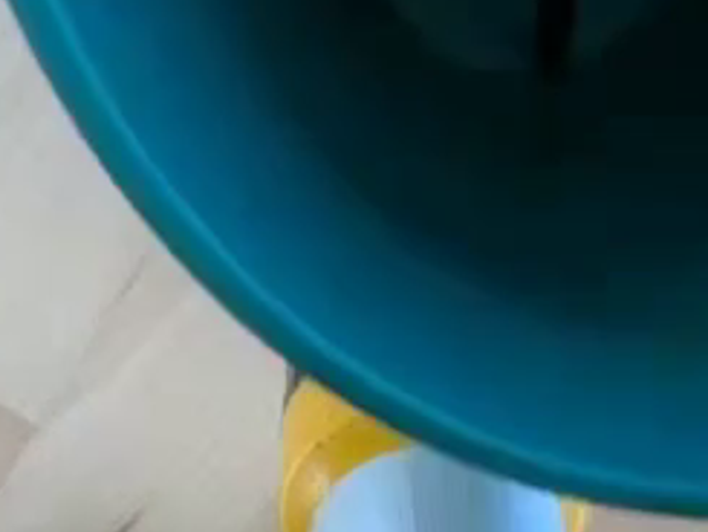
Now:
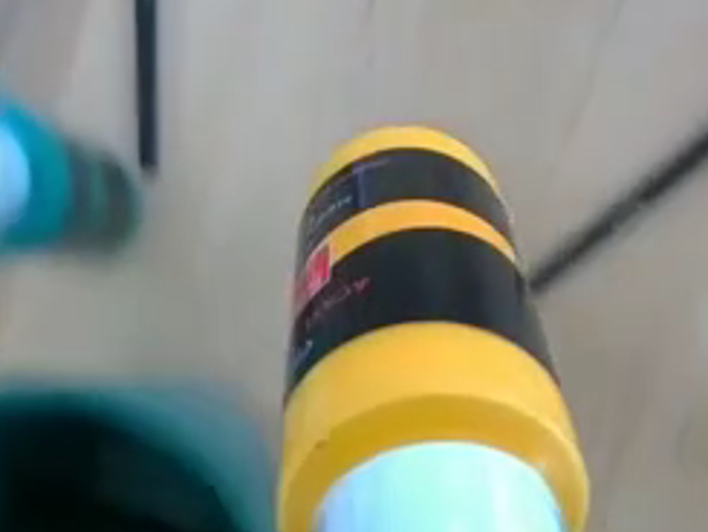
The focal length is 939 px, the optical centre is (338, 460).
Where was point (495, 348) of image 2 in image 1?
moved
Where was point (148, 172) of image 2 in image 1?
out of view
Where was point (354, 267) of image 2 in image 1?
moved
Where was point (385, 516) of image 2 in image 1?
moved
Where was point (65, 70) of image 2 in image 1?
out of view
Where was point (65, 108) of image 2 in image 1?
out of view
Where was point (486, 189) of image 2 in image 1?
out of view
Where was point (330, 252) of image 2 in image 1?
moved
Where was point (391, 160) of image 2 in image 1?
out of view
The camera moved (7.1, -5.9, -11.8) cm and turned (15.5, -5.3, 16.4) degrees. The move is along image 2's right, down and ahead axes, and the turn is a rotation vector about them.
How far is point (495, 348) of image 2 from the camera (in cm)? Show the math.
Same point in image 1: it moved, so can't triangulate
Depth ≈ 9.8 cm
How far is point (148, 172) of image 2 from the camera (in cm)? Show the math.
Same point in image 1: out of view, so can't triangulate
Depth ≈ 26.7 cm
